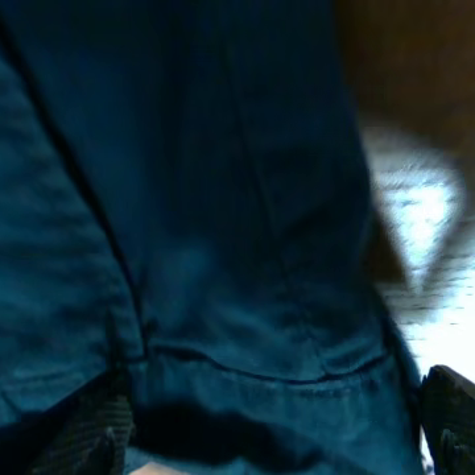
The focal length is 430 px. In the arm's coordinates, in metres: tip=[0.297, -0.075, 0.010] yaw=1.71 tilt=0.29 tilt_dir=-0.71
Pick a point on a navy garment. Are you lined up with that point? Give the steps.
Navy garment: at (111, 199)
Spot straight below the gripper: (284, 349)
Gap right in the picture ≈ -0.041 m
Gap up in the picture ≈ 0.034 m
Picture right, in the arm's axes = (cos(yaw), sin(yaw)) = (cos(1.71), sin(1.71)) = (-0.139, 0.990)
Picture up, in the arm's axes = (-sin(yaw), cos(yaw)) = (-0.990, -0.139)
Move = gap right × picture right + gap up × picture up = -0.041 × (-0.139, 0.990) + 0.034 × (-0.990, -0.139) = (-0.028, -0.045) m
Target = tip + move = (0.297, -0.075) + (-0.028, -0.045) = (0.269, -0.120) m
Distance to move = √((-0.028)² + (-0.045)²) = 0.053 m
Lined up (within 0.02 m)? 0.053 ≥ 0.02, so no
